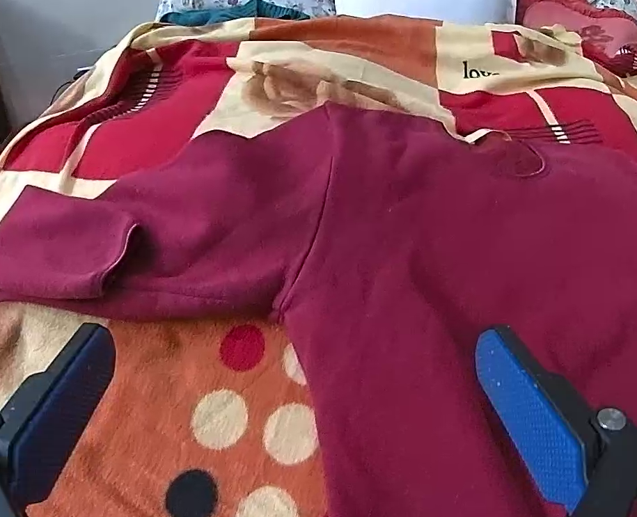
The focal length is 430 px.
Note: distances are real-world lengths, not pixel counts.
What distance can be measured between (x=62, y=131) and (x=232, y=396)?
0.34 meters

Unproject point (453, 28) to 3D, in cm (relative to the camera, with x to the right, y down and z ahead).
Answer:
(19.6, -31.6, 51.7)

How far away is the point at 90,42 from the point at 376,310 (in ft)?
4.85

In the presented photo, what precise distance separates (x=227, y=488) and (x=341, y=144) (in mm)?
245

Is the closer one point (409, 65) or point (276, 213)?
point (276, 213)

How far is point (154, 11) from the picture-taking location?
1.13 meters

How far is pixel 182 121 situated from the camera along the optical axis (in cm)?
36.6

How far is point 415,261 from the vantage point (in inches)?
10.97

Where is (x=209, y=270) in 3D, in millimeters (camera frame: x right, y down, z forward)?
(-71, 9, 272)

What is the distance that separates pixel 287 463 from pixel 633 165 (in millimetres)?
389

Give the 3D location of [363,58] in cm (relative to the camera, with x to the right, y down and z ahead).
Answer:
(5.8, -24.3, 48.3)

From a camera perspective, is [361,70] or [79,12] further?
[79,12]

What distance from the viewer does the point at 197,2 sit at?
0.80 metres

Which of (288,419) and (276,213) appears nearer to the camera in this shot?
(288,419)

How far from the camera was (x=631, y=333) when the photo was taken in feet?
0.77

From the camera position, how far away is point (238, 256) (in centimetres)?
27.4

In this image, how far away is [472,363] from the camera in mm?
236

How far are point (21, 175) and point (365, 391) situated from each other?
39.8 centimetres

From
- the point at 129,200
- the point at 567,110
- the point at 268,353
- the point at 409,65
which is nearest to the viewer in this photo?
the point at 268,353

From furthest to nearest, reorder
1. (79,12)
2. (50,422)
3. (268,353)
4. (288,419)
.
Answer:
(79,12) > (268,353) > (288,419) > (50,422)

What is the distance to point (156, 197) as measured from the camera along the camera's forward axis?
0.955 feet

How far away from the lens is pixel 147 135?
35.9 cm

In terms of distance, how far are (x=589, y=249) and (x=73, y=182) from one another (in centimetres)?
44.3
